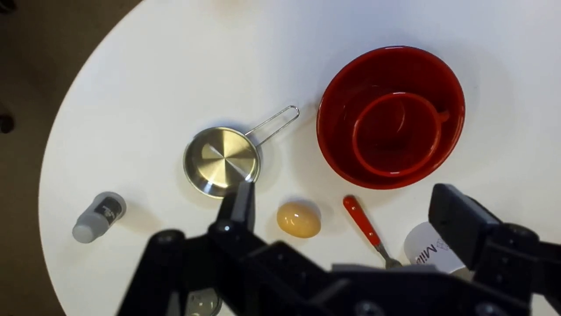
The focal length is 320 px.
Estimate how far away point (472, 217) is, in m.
0.128
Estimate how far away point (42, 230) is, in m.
0.497
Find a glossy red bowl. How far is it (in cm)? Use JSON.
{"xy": [372, 74], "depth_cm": 37.5}
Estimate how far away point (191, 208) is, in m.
0.475
